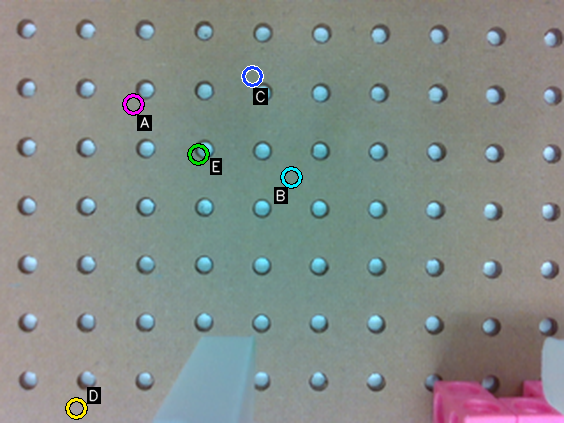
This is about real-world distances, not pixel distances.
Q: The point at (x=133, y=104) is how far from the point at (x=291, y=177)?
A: roughly 0.075 m
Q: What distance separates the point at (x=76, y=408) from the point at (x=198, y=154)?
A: roughly 0.122 m
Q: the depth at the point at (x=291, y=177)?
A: roughly 0.236 m
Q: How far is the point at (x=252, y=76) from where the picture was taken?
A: roughly 0.235 m
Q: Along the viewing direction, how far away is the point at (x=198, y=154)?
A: roughly 0.237 m
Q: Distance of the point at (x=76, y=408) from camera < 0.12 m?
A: no
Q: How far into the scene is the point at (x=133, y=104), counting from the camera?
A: roughly 0.235 m
